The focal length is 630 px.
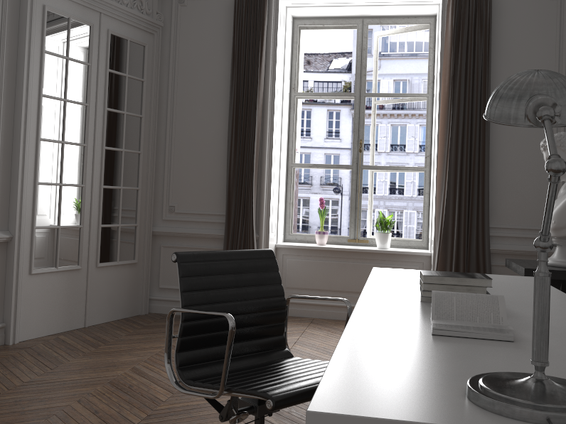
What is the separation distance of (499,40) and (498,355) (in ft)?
14.6

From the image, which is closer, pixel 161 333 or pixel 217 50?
pixel 161 333

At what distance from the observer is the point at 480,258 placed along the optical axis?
17.6 ft

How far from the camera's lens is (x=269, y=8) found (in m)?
5.75

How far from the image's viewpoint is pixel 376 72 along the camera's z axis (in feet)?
22.1

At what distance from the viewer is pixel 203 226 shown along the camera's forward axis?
19.5 feet

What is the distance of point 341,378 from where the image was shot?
135 cm

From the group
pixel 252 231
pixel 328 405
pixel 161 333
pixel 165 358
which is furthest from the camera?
pixel 252 231

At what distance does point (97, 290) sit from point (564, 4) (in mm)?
4680

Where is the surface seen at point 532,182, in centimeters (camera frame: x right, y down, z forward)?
(215, -25, 539)

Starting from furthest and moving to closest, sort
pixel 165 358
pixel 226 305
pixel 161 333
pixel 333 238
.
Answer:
pixel 333 238 > pixel 161 333 > pixel 226 305 > pixel 165 358

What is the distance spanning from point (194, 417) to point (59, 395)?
81cm

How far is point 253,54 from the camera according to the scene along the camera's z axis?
18.8 ft

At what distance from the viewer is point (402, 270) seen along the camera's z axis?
357 centimetres

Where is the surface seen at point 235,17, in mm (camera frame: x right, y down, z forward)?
(-441, -1817, 5783)

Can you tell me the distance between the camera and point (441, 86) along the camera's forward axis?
5.51 metres

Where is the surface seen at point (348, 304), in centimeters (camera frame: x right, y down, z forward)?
(24, 34, 232)

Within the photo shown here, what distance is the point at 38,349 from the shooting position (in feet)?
14.7

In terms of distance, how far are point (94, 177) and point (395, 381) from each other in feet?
14.3

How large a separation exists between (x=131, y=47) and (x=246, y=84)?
3.54 feet

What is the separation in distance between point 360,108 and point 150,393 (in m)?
3.75

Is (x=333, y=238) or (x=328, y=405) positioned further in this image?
(x=333, y=238)

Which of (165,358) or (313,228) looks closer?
(165,358)
